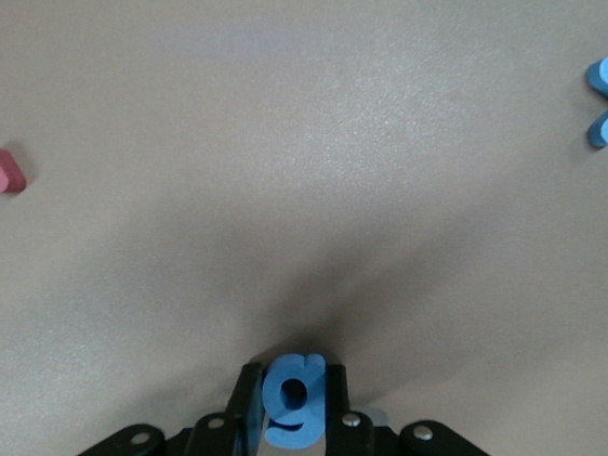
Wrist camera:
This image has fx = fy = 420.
[request] Depth estimate for point <580, 266>, please. Answer in cm. No need to be exact.
[reply] 14 centimetres.
[request] I want to know how far point <431, 122> is from the camera. Answer in cm. No need to be exact.
[reply] 14 centimetres.
[request] Is point <296, 147> less than 30 centimetres out from the lens? True or false?
[reply] True.
[request] Give me the range from the camera to point <606, 275>. Answer in cm. No need to be exact.
[reply] 14 centimetres.
[request] How far from the camera would you say point <449, 30> is in cm? No need to be exact.
[reply] 14 centimetres.
[request] Find the depth of point <17, 98>. Answer in cm. No need to be exact.
[reply] 15 centimetres.
